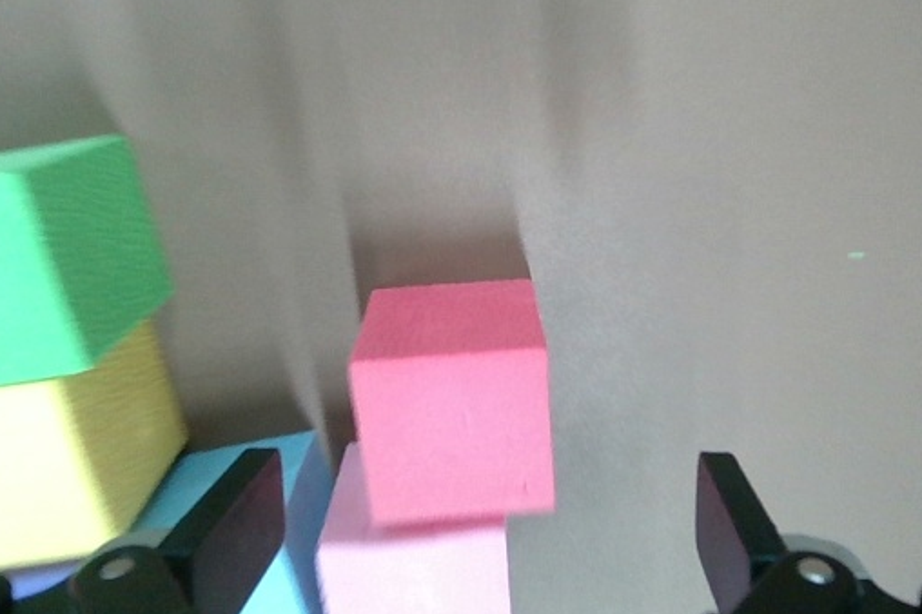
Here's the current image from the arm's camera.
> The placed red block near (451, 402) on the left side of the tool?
Yep.
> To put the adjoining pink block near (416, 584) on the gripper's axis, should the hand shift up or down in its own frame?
The gripper should go down.
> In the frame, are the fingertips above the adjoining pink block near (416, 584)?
Yep.
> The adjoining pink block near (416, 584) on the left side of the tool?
Yep.
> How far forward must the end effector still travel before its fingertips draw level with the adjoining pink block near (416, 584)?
Something like 4.6 centimeters.
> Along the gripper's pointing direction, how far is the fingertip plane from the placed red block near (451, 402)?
3.2 centimeters in the pointing direction.
